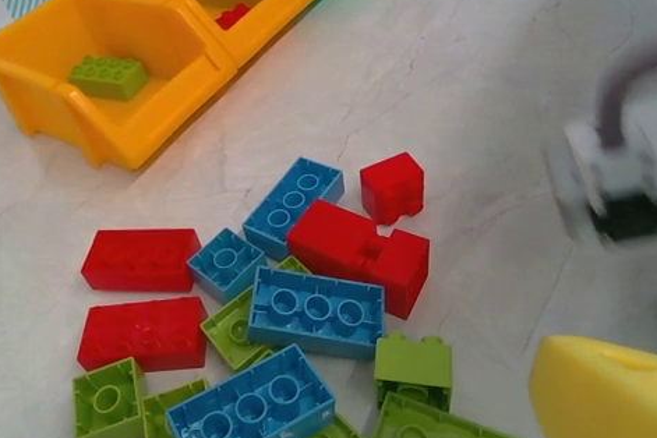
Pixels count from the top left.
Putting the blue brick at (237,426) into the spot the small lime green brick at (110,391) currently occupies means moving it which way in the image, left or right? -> Left.
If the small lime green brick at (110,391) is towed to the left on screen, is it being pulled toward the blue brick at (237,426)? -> No.
